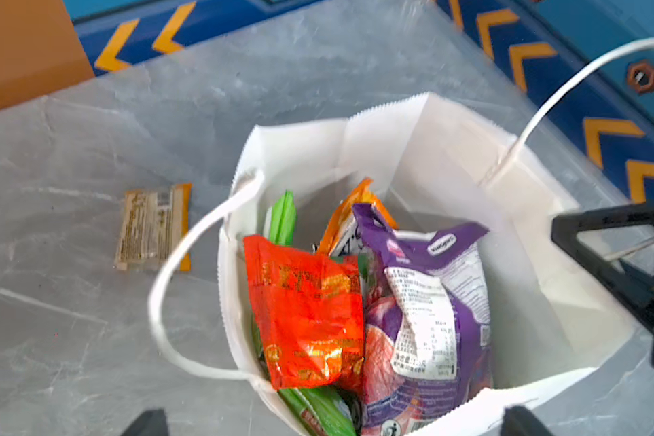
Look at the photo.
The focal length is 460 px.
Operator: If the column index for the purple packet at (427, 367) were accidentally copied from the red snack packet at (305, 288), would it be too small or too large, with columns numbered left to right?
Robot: too small
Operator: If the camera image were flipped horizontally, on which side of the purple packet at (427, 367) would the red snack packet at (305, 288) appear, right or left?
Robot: right
